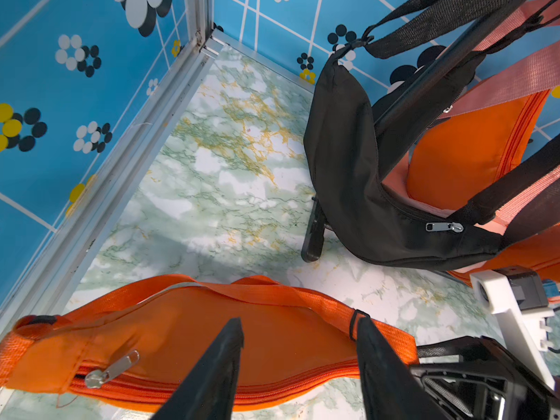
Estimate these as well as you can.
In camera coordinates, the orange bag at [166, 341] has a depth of 23 cm.
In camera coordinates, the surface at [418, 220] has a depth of 27 cm.
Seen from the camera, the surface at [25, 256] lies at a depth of 33 cm.
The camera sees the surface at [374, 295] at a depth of 44 cm.
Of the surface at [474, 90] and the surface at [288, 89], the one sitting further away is the surface at [288, 89].
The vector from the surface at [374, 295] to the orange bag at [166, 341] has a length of 35 cm.
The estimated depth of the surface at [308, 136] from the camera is 35 cm.
